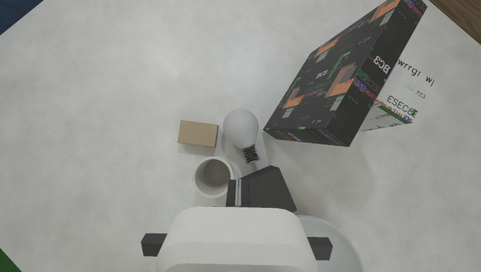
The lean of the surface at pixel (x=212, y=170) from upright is 90°.
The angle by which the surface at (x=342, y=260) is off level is 41°.
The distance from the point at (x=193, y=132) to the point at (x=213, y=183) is 3.6 in.
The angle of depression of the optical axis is 84°.
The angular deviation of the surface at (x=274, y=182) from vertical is 90°.
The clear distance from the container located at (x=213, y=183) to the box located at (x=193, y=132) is 0.6 in.
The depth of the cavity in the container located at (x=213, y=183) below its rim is 2.7 in.
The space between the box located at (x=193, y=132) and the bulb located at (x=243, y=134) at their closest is 0.4 in.
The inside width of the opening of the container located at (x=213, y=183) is 1.8 in.
